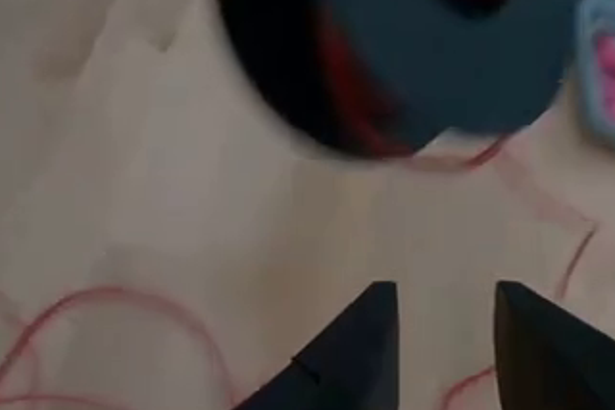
Query: Estimate the distance between the fingertips and the spool @ (383,8).
Result: 51 millimetres
